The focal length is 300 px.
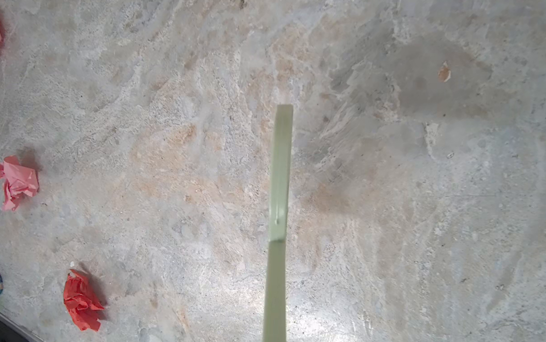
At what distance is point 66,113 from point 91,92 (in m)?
0.048

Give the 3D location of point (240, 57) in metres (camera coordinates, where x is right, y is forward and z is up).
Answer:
(-0.031, 0.294, 0.093)

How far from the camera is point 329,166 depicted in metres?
0.262

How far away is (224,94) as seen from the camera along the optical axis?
0.982 feet

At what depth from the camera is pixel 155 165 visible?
32.7 centimetres

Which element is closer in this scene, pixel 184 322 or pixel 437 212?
pixel 437 212

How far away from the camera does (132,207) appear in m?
0.338

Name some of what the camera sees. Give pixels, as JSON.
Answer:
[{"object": "green brush", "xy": [279, 174]}]

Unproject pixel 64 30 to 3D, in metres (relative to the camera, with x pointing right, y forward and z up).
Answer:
(-0.244, 0.376, 0.149)

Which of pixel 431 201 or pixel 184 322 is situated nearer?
pixel 431 201

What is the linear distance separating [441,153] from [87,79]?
0.373 m

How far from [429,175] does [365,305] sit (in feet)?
0.360

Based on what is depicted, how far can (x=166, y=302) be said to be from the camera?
1.047 feet

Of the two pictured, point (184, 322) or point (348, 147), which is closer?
point (348, 147)

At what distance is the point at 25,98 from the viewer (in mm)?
403

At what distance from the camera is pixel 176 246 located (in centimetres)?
31.5

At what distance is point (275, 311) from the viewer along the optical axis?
0.092 metres

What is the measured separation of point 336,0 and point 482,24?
4.08 inches
